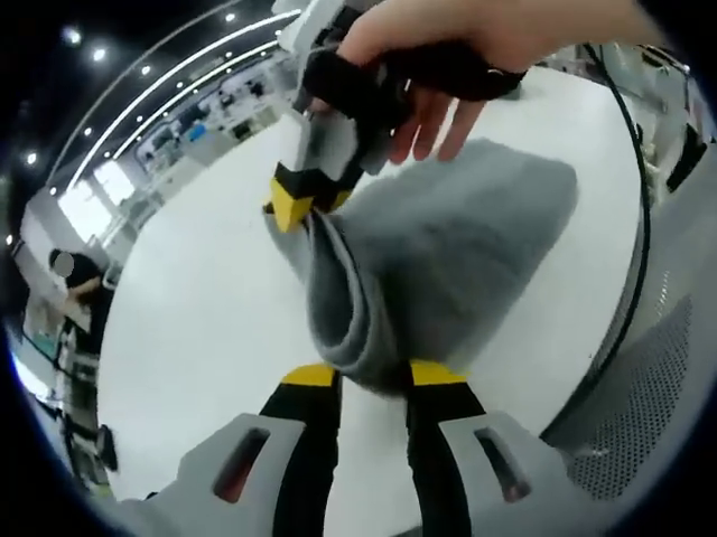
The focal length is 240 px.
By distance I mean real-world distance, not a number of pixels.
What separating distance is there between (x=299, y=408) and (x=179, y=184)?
2801 millimetres

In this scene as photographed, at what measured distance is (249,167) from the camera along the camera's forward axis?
1.733ft

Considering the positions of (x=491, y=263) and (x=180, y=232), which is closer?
(x=491, y=263)

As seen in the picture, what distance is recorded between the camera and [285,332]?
0.186 meters

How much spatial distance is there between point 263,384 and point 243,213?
29.3 centimetres

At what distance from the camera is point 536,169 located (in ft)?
0.746

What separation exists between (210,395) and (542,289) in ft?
0.981

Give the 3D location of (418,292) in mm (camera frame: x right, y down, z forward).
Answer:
(38, 23, 173)

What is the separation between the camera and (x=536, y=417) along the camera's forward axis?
3.62 inches

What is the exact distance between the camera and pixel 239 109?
2.294 m

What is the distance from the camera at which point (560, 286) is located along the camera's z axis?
0.454ft

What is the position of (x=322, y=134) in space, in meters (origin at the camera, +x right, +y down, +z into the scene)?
(-0.025, -0.068, 0.115)

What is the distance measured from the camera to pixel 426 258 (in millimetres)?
190

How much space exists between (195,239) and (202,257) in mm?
91

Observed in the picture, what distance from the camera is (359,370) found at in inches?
4.07

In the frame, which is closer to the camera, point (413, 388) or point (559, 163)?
point (413, 388)

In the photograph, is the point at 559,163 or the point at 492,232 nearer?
the point at 492,232
